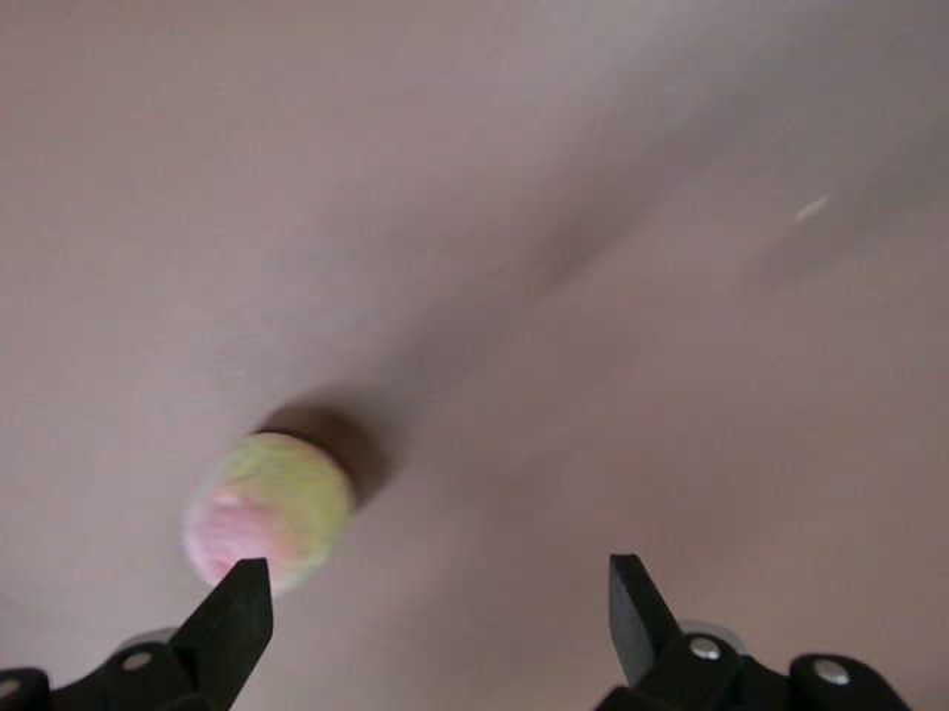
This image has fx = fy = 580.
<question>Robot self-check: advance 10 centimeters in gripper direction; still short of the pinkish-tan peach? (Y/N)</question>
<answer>N</answer>
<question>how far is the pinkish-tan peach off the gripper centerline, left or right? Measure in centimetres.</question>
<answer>left 8.1 centimeters</answer>
